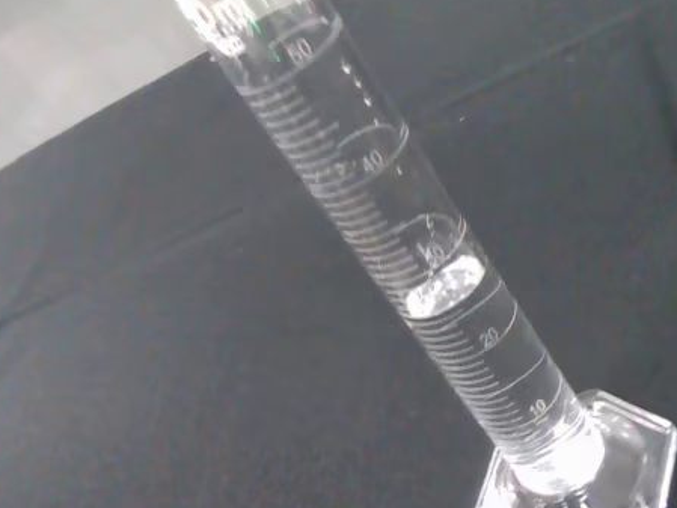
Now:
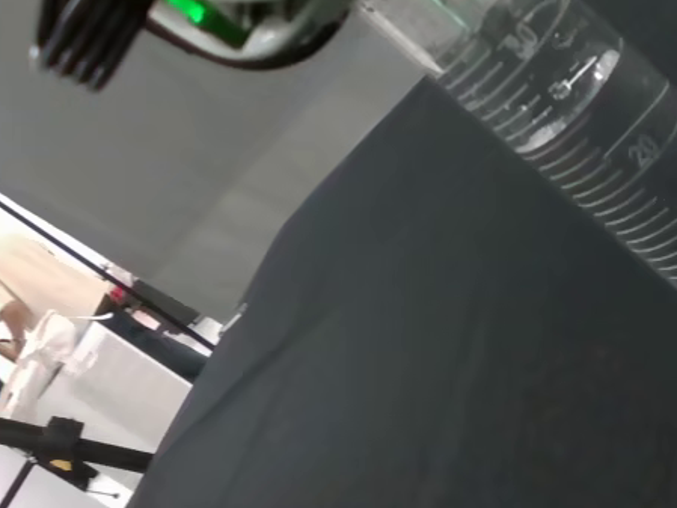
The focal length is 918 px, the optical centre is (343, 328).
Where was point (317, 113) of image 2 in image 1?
[11, 48]
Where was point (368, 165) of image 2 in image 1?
[100, 148]
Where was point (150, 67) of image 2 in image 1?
out of view
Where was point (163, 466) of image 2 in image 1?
out of view
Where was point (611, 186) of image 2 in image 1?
[464, 353]
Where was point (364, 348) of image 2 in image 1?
[111, 353]
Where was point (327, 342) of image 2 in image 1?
[62, 335]
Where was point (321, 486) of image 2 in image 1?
[68, 487]
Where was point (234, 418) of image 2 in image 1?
out of view
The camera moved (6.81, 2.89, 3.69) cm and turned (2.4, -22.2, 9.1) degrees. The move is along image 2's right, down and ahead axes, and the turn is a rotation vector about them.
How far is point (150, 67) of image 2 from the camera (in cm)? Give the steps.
In image 1: out of view, so can't triangulate
Depth ~ 179.7 cm
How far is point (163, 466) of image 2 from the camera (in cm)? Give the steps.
In image 1: out of view, so can't triangulate
Depth ~ 74.2 cm
